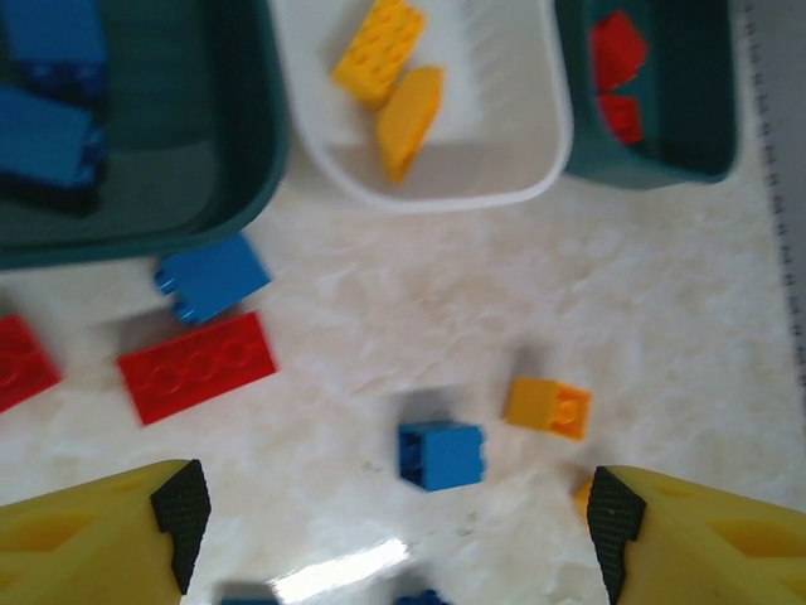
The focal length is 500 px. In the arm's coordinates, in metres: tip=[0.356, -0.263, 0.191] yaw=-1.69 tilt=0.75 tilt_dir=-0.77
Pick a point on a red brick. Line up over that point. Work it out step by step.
Red brick: at (197, 366)
Spot straight below the gripper: (223, 410)
Error right in the picture ≈ -0.017 m
Error up in the picture ≈ 0.022 m
Picture right, in the arm's axes = (cos(yaw), sin(yaw)) = (cos(-1.69), sin(-1.69)) = (-0.119, -0.993)
Picture up, in the arm's axes = (-sin(yaw), cos(yaw)) = (0.993, -0.119)
Move = error right · picture right + error up · picture up = -0.017 · (-0.119, -0.993) + 0.022 · (0.993, -0.119) = (0.024, 0.014) m
Goal = tip + move = (0.356, -0.263) + (0.024, 0.014) = (0.380, -0.249) m
Distance to move = √(0.024² + 0.014²) = 0.028 m
Lined up before moving (within 0.02 m)? 0.028 ≥ 0.02, so no
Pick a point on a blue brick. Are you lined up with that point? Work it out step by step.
Blue brick: at (441, 454)
Spot straight below the gripper: (223, 410)
Error right in the picture ≈ 0.108 m
Error up in the picture ≈ -0.024 m
Picture right, in the arm's axes = (cos(yaw), sin(yaw)) = (cos(-1.69), sin(-1.69)) = (-0.119, -0.993)
Picture up, in the arm's axes = (-sin(yaw), cos(yaw)) = (0.993, -0.119)
Move = error right · picture right + error up · picture up = 0.108 · (-0.119, -0.993) + (-0.024) · (0.993, -0.119) = (-0.037, -0.104) m
Goal = tip + move = (0.356, -0.263) + (-0.037, -0.104) = (0.319, -0.367) m
Distance to move = √((-0.037)² + (-0.104)²) = 0.110 m
Lined up (within 0.02 m)? 0.110 ≥ 0.02, so no
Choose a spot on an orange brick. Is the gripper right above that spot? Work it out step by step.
Orange brick: at (549, 407)
Spot straight below the gripper: (223, 410)
Error right in the picture ≈ 0.177 m
Error up in the picture ≈ -0.002 m
Picture right, in the arm's axes = (cos(yaw), sin(yaw)) = (cos(-1.69), sin(-1.69)) = (-0.119, -0.993)
Picture up, in the arm's axes = (-sin(yaw), cos(yaw)) = (0.993, -0.119)
Move = error right · picture right + error up · picture up = 0.177 · (-0.119, -0.993) + (-0.002) · (0.993, -0.119) = (-0.023, -0.176) m
Goal = tip + move = (0.356, -0.263) + (-0.023, -0.176) = (0.333, -0.439) m
Distance to move = √((-0.023)² + (-0.176)²) = 0.177 m
Lined up (within 0.02 m)? 0.177 ≥ 0.02, so no
